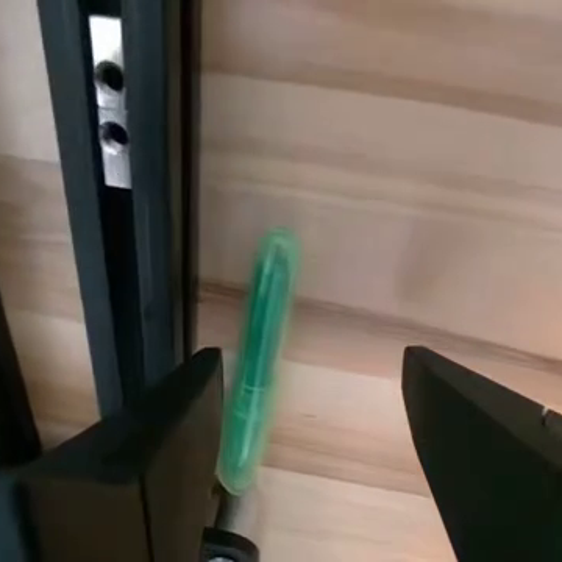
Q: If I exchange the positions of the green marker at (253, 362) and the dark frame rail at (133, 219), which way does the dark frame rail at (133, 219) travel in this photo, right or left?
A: right
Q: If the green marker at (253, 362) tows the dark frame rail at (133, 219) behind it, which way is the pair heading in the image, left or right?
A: right
